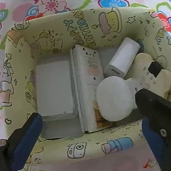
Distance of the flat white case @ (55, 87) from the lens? The depth is 0.186 m.
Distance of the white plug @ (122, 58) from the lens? The depth is 0.179 m.
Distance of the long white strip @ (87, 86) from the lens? The depth is 0.180 m.
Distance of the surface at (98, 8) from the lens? The depth is 0.150 m.
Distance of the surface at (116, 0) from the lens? The depth is 0.284 m.
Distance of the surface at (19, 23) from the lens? The depth is 0.144 m.
